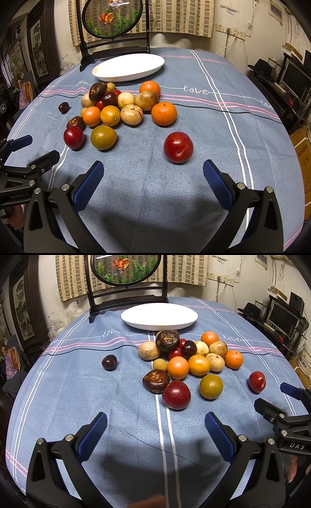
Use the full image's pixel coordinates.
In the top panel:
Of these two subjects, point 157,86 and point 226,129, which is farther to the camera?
point 157,86

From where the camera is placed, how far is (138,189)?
13.4 centimetres

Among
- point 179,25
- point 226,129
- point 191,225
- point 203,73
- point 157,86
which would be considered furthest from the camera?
point 179,25

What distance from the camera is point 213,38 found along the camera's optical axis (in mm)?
799

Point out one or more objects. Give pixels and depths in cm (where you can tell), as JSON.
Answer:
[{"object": "monitor", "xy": [295, 78]}, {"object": "white oval plate", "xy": [128, 67], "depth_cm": 40.6}, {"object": "lone red plum", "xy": [178, 150], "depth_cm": 14.3}]

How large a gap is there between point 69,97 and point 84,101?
0.120 m

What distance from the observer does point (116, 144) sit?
0.185 meters

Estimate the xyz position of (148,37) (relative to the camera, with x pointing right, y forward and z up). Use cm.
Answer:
(-2.4, 42.2, 39.5)

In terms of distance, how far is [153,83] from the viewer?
0.788ft

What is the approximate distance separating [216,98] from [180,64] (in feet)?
0.738

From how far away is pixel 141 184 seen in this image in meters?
0.140

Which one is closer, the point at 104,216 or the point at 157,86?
the point at 104,216

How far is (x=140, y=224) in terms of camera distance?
10.4 centimetres

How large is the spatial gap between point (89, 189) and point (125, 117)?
0.139m

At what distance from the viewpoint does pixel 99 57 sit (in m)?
0.492

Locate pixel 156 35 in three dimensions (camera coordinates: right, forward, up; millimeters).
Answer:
(19, 893, 870)

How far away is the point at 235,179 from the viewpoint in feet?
0.429

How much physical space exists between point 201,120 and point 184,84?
0.445 ft
